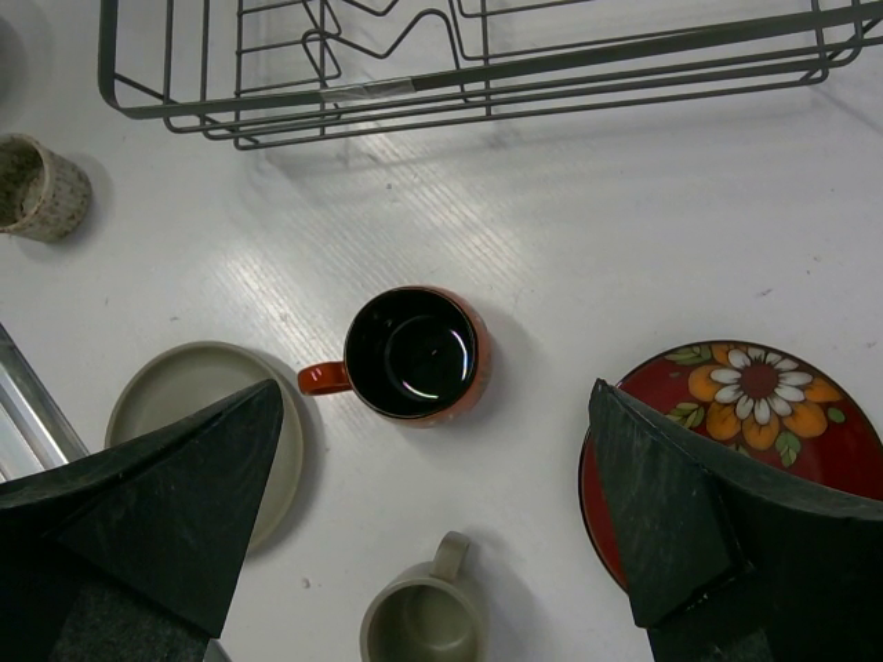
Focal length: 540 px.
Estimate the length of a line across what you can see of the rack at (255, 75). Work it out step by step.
Actual size ≈ 41.6 cm
Edge pixels: (98, 75), (829, 75)
Apparent size = 829 − 98 = 731 px
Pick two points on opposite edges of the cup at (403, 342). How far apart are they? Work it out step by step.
Actual size ≈ 7.2 cm
Edge pixels: (382, 414), (420, 287)
Apparent size = √((420 − 382)² + (414 − 287)²) = 133 px
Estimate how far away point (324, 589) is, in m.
0.34
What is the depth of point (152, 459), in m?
0.09
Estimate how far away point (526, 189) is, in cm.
34.9
